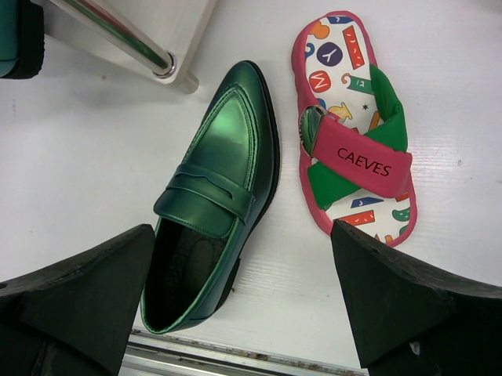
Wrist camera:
Input: Suppose the picture is spun 180°: on which side of the flip-flop at (354, 158) does the glossy green loafer at (218, 193) land, right or left?
Output: right
Input: To grab the glossy green loafer at (218, 193) from the side while staying clear of the flip-flop at (354, 158), approach from its left or right side, camera's view?
Output: left
